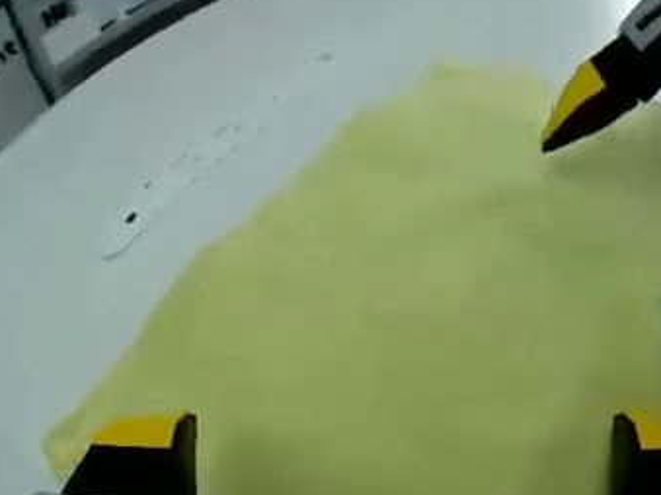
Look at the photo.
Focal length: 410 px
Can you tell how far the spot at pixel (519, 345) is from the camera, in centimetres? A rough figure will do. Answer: The spot at pixel (519, 345) sits about 14 centimetres away.
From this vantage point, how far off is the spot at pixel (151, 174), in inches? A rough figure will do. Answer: Roughly 12 inches.
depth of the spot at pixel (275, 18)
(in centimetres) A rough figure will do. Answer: 52 centimetres from the camera.
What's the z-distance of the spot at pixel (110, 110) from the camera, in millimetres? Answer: 462 millimetres.
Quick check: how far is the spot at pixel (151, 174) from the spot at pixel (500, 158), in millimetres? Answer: They're about 254 millimetres apart.
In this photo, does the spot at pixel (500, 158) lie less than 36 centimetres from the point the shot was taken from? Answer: Yep.
